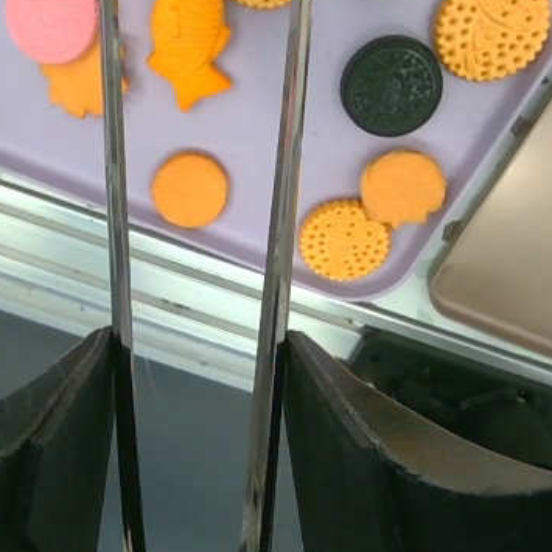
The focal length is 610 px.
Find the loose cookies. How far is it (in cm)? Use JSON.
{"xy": [190, 38], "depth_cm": 27.9}
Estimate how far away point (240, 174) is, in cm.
32.7
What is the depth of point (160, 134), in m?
0.321
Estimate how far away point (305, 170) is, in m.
0.321
